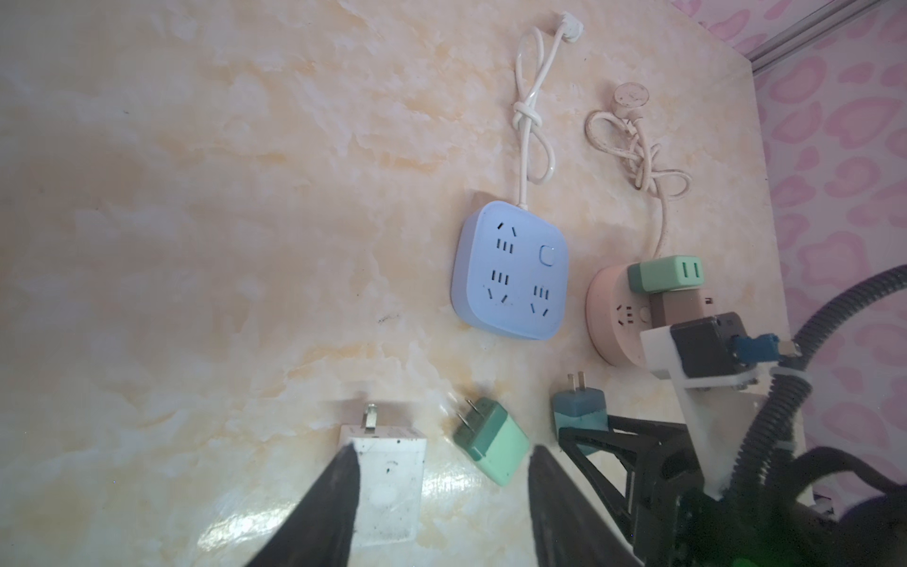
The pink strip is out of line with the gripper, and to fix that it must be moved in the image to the left.
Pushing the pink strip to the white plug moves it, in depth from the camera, closer
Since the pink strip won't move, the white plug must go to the right in the image to meet it.
